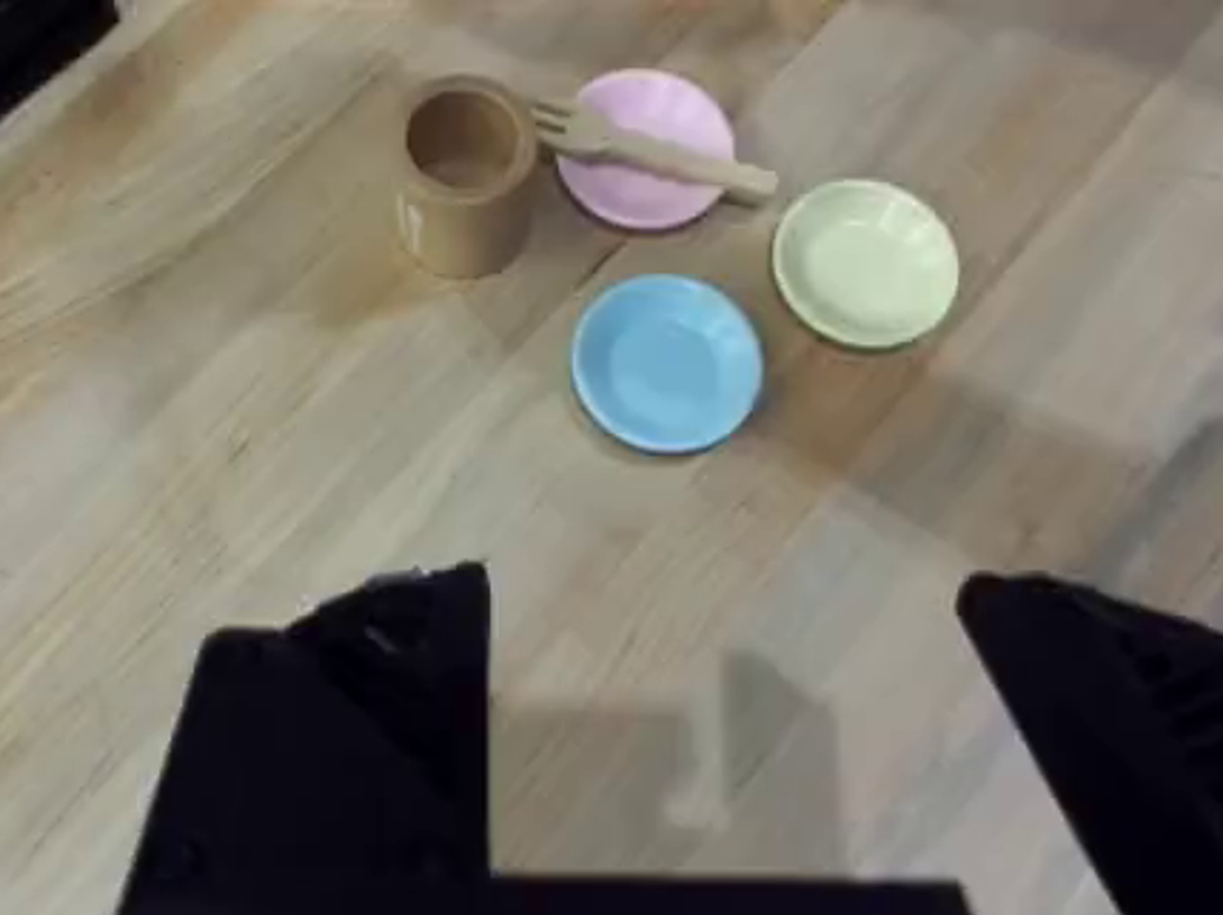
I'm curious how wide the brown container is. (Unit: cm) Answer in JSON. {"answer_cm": 4.9}
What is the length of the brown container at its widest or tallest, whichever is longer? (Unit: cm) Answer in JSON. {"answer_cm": 7.7}
